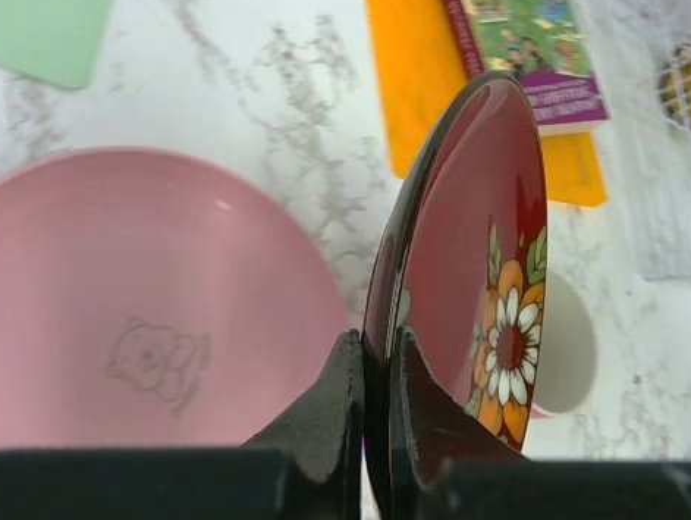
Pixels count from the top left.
- Not the pixel distance, the real one: how far is the point at column 652, row 46 from the point at column 285, row 102 in centimetres?
- ~58 centimetres
- Not the pixel distance, the real one: how far is the point at column 248, row 206 from the point at column 511, row 332 in centimetres?
- ~15 centimetres
- Not the pixel distance, the real one: how far is the point at column 214, row 238 from the point at column 374, row 209 in centimetres?
- ~12 centimetres
- Out of the point at column 652, row 46 and the point at column 374, row 209, which is closer in?
- It looks like the point at column 374, row 209 is nearer.
